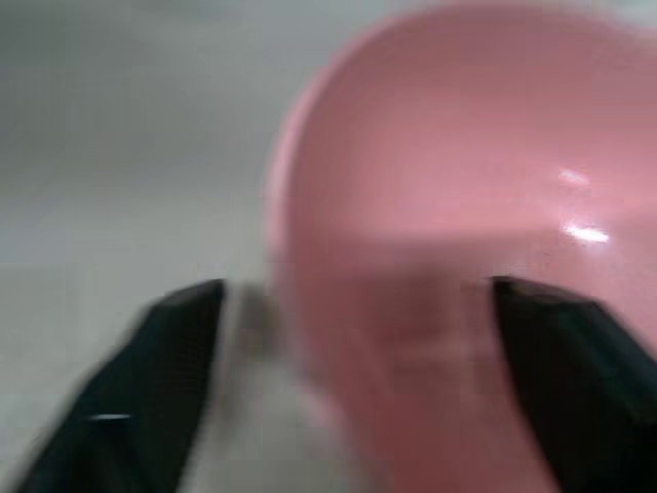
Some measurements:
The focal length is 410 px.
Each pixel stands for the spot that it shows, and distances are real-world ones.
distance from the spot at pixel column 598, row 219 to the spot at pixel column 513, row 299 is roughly 7.6 centimeters
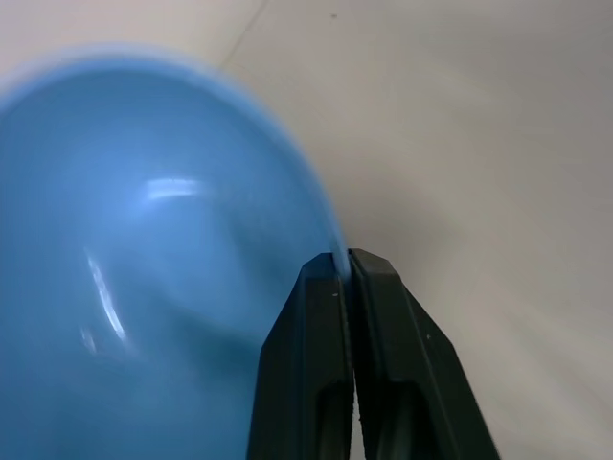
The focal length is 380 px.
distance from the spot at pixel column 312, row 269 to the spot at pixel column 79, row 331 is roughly 10.6 centimeters
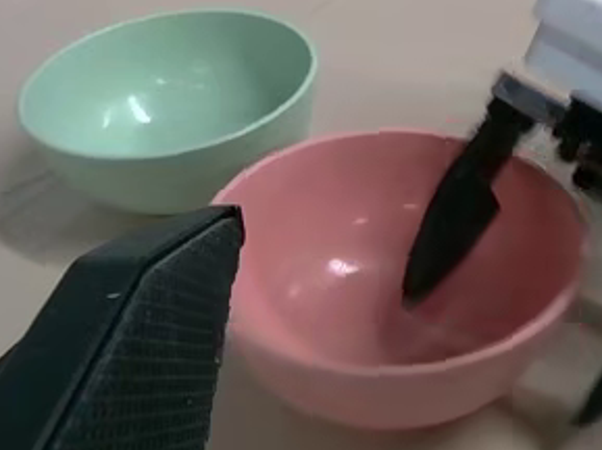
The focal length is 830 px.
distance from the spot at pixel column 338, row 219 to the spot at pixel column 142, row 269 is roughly 25.4 centimeters
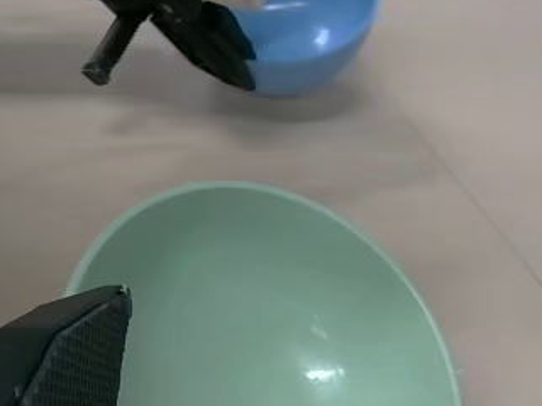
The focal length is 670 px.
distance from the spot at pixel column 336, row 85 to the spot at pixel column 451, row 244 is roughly 16.2 centimeters
